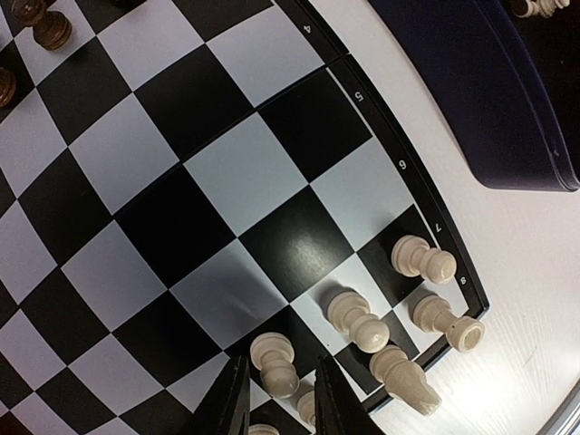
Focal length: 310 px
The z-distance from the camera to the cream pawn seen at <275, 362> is 10 cm.
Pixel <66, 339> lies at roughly 10 cm from the camera.
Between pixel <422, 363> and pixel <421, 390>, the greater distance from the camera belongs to pixel <422, 363>.
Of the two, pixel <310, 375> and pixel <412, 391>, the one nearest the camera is pixel <412, 391>.
